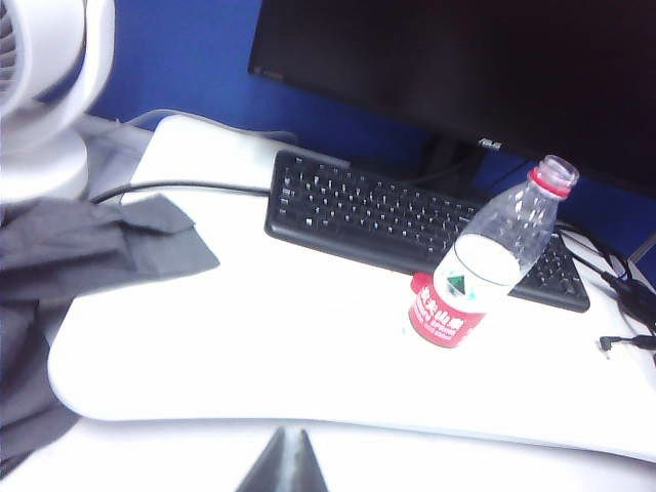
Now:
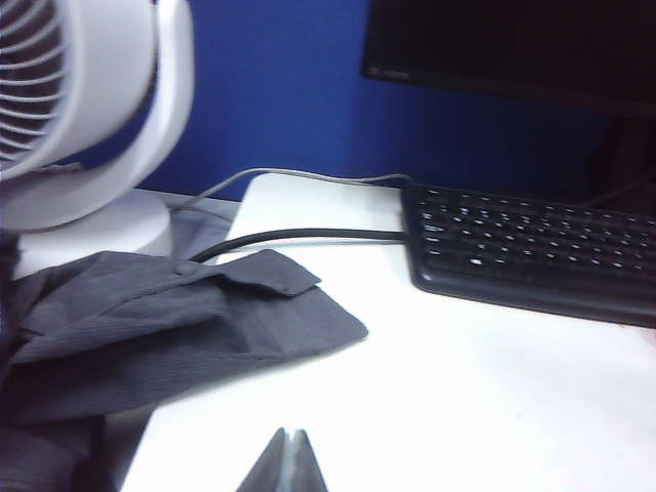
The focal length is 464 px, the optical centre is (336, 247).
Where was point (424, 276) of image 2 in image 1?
[272, 226]
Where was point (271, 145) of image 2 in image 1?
[180, 90]
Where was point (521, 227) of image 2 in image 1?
[351, 197]
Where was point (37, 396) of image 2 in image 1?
[6, 286]
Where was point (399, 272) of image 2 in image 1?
[258, 219]
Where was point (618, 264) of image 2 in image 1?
[405, 232]
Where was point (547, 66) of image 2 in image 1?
[381, 88]
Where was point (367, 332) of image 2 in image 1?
[218, 263]
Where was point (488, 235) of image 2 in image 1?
[325, 201]
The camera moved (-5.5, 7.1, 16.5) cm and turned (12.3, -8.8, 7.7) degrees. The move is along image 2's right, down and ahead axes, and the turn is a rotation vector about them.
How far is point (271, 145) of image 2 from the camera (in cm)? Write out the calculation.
Same point in image 1: (180, 90)
Lens distortion: small
Without the rotation = (180, 90) rotated by (-12.3, 8.8, -7.7) degrees = (249, 214)
Disparity in y = 214 - 145 = 69 px
Pixels from centre = 214 - 247 = -33 px
Depth = (focal length * move down - pixels from centre * move ahead) / disparity = (464 * 7.1 - (-33) * 16.5) / 69 = (3294.4 - (-544.5)) / 69 = 3838.9 / 69 = 55.6 cm
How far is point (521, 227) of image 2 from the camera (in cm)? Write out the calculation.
Same point in image 1: (351, 197)
Lens distortion: small
Without the rotation = (351, 197) rotated by (-12.3, 8.8, -7.7) degrees = (423, 290)
Disparity in x = 423 - 521 = -98 px
Pixels from centre = 423 - 336 = 87 px
Depth = (focal length * move right - pixels from centre * move ahead) / disparity = (464 * (-5.5) - 87 * 16.5) / (-98) = (-2552 - 1435.5) / (-98) = -3987.5 / (-98) = 40.7 cm
